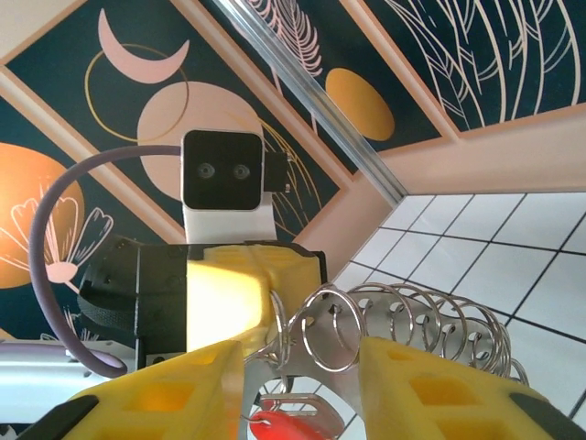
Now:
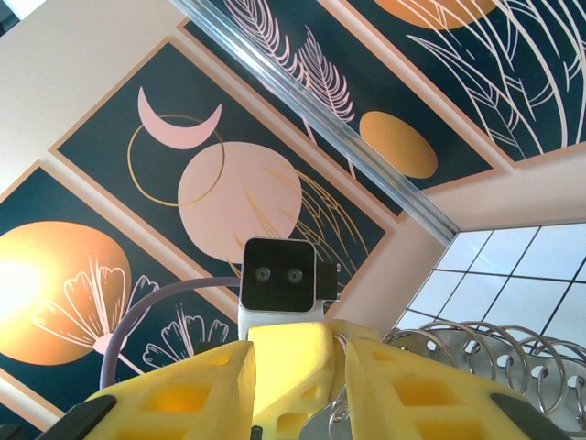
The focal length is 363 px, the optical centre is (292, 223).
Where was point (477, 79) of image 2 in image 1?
[436, 47]
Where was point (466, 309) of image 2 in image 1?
[401, 262]
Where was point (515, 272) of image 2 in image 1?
[446, 233]
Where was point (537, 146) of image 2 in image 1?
[480, 118]
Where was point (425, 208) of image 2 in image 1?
[378, 169]
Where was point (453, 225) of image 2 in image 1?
[402, 187]
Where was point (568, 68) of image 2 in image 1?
[512, 47]
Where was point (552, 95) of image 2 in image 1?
[497, 71]
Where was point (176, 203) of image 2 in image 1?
[135, 139]
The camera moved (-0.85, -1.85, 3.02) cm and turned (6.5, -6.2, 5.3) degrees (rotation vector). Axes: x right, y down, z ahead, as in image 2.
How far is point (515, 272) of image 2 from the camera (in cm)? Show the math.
In image 1: (446, 233)
Lens distortion: small
Corrected for the turn = (446, 233) rotated by (-6.5, 6.2, -5.3) degrees = (498, 259)
Shift in x = 498 - 515 = -17 px
Pixels from centre = 498 - 292 = 206 px
Depth = (focal length × move right - pixels from centre × move ahead) / shift = (363 × (-0.85) - 206 × 3.02) / (-17) = (-308.55 - 622.12) / (-17) = -930.67 / (-17) = 54.7 cm
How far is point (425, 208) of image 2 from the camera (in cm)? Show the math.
In image 1: (378, 169)
Lens distortion: small
Corrected for the turn = (378, 169) rotated by (-6.5, 6.2, -5.3) degrees = (416, 200)
Shift in x = 416 - 425 = -9 px, too small to triangulate
Depth ≈ 79.6 cm
